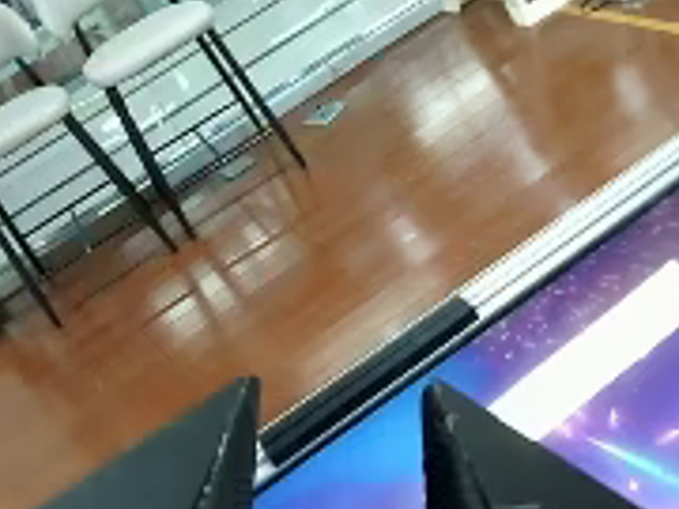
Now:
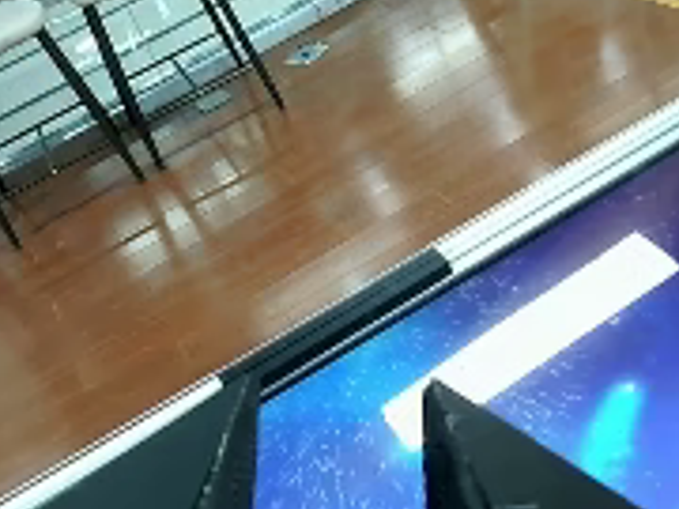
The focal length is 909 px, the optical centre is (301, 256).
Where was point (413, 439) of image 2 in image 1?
hidden
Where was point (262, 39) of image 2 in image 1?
[280, 103]
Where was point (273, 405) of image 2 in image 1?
[316, 461]
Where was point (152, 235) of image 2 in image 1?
[189, 303]
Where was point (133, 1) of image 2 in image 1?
[153, 79]
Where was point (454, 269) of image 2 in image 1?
[483, 310]
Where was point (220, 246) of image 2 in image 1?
[256, 308]
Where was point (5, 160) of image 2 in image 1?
[40, 242]
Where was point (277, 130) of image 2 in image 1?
[302, 189]
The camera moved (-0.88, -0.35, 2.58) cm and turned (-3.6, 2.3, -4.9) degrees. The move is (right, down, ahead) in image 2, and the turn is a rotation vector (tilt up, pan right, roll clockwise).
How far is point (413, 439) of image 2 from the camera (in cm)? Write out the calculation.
Same point in image 1: hidden, so can't triangulate
Depth by eye ≈ 86.2 cm
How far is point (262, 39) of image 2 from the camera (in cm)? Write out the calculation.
Same point in image 1: (280, 103)
Lens distortion: small
Without the rotation = (280, 103) rotated by (3.6, -2.3, 4.9) degrees = (259, 41)
Disparity in x = 259 − 262 = -3 px, too small to triangulate
Depth by eye ≈ 377.7 cm
